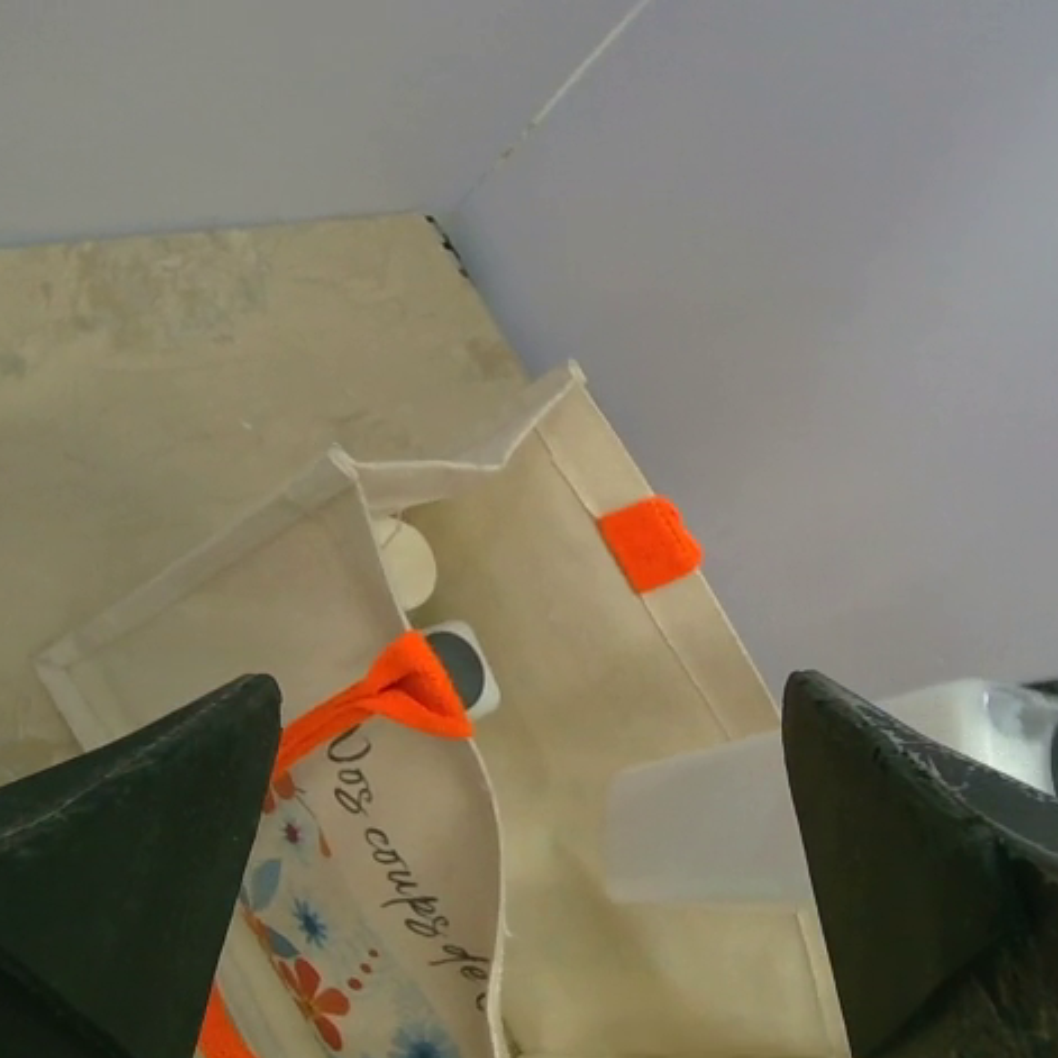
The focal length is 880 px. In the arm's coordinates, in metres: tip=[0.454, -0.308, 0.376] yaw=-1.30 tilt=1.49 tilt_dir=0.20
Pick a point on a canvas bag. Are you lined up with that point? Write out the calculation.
Canvas bag: pixel (618, 675)
Going straight down, the gripper lands at: (15, 983)
Offset right in the picture: about 0.176 m
Offset up in the picture: about 0.130 m
Picture right, in the arm's axes = (cos(yaw), sin(yaw)) = (cos(-1.30), sin(-1.30)) = (0.267, -0.964)
Picture up, in the arm's axes = (-sin(yaw), cos(yaw)) = (0.964, 0.267)
Move = offset right * picture right + offset up * picture up = 0.176 * (0.267, -0.964) + 0.130 * (0.964, 0.267) = (0.172, -0.135) m
Goal = tip + move = (0.454, -0.308) + (0.172, -0.135) = (0.626, -0.443) m
Distance to move = sqrt(0.172^2 + (-0.135)^2) = 0.219 m
Lined up (within 0.02 m)? 0.219 >= 0.02, so no
